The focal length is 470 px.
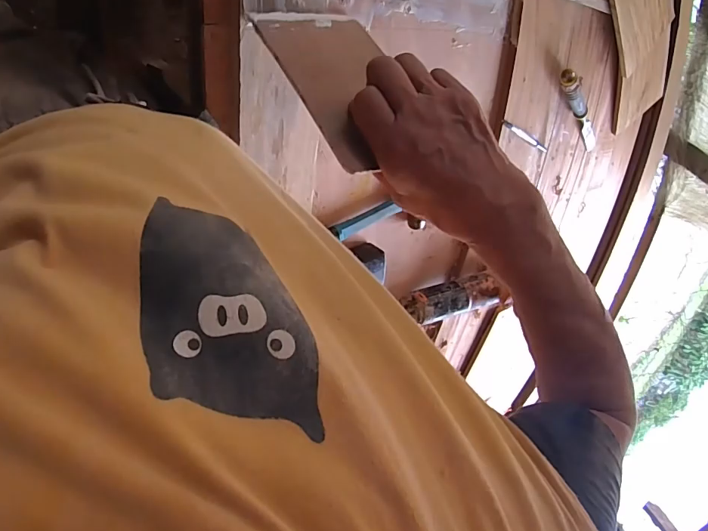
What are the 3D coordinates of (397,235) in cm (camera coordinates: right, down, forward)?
(6.1, -4.1, 64.6)

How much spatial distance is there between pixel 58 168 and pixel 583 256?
1.164m

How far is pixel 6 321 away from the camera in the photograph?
0.443 feet

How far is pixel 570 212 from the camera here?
0.912m

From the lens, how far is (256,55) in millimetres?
388

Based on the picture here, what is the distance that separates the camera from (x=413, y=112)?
0.965ft

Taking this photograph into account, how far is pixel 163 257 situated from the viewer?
17.9 cm

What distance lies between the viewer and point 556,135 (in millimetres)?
729

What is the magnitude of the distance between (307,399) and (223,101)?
327 mm

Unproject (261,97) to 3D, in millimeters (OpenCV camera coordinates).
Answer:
(-84, -160, 416)

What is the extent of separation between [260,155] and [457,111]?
0.223m

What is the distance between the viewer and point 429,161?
11.73 inches

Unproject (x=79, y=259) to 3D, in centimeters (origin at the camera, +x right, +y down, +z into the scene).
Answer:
(-11.4, -0.1, 17.1)

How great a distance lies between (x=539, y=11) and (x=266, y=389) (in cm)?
62.0

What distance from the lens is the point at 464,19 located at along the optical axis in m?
0.502

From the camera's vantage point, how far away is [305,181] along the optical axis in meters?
0.505
